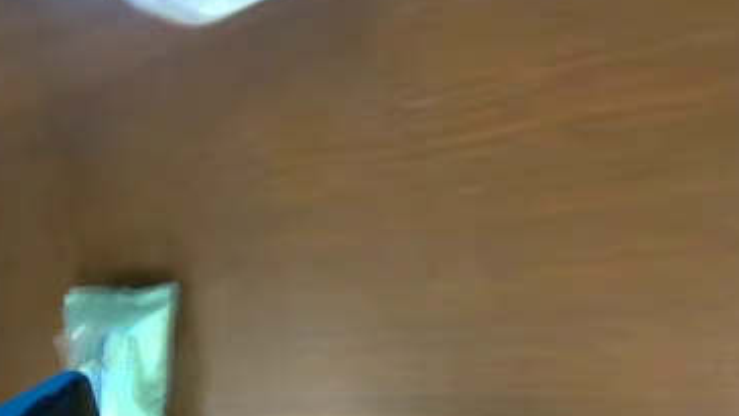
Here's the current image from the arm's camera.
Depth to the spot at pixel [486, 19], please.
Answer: 12.4 inches
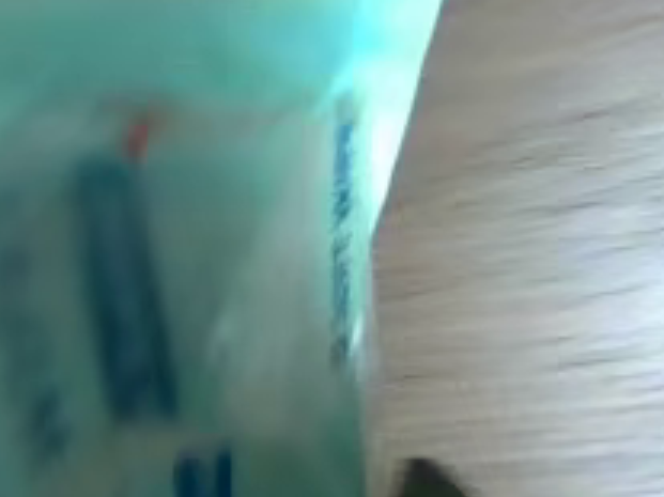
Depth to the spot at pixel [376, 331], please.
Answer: 4.7 inches
